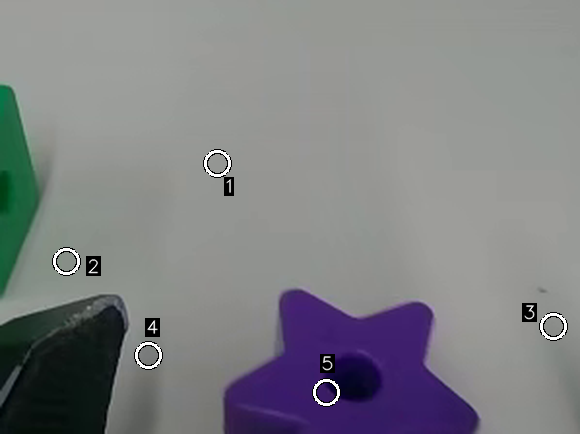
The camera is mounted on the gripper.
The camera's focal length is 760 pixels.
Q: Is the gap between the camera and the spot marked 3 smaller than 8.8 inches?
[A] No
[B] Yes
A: B
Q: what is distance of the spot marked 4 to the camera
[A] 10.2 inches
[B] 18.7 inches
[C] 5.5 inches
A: C
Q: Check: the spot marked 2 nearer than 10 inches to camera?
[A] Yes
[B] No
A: A
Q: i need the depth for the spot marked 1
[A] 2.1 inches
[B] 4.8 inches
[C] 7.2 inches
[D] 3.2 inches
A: C
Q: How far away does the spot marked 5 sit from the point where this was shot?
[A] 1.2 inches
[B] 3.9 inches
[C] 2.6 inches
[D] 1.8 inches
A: B
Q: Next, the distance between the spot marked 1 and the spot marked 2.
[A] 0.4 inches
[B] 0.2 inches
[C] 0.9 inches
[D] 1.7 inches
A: D
